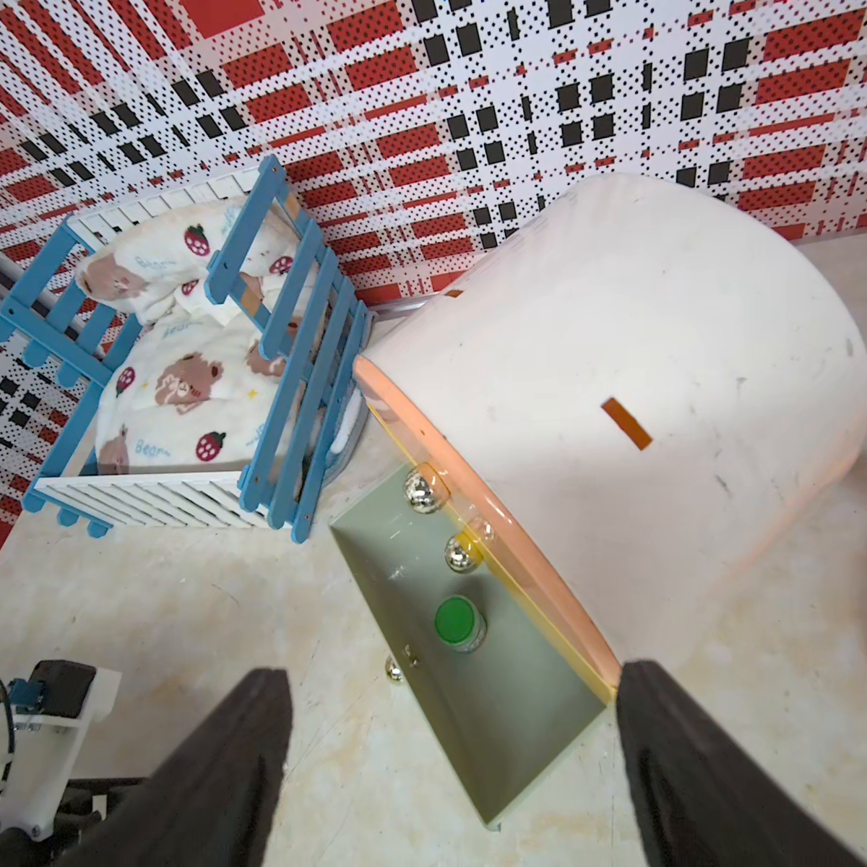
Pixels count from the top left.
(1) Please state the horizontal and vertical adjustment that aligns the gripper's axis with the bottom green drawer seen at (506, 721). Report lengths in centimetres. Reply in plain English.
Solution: It's 4.2 cm to the right and 25.5 cm down in the gripper's frame.
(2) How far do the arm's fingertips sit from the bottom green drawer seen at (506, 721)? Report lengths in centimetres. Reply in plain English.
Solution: 30.8 cm from the fingertips.
